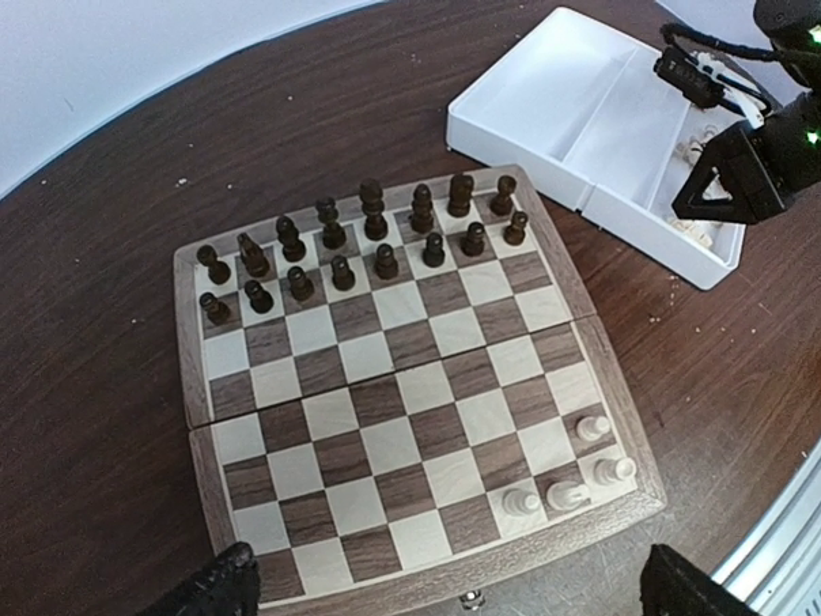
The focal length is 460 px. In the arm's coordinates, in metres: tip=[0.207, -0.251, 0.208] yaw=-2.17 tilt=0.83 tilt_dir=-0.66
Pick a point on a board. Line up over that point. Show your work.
Board: at (367, 420)
Going straight down, the gripper lands at: (431, 543)
Offset right in the picture ~ -0.040 m
Offset up in the picture ~ 0.073 m
Picture right, in the arm's axes = (cos(yaw), sin(yaw)) = (cos(-2.17), sin(-2.17)) = (-0.564, -0.826)
Picture up, in the arm's axes = (-sin(yaw), cos(yaw)) = (0.826, -0.564)
Move = offset right * picture right + offset up * picture up = -0.040 * (-0.564, -0.826) + 0.073 * (0.826, -0.564) = (0.083, -0.008) m
Goal = tip + move = (0.207, -0.251) + (0.083, -0.008) = (0.290, -0.259) m
Length of the move = sqrt(0.083**2 + (-0.008)**2) = 0.083 m
Already lined up (within 0.02 m)? 0.083 >= 0.02, so no
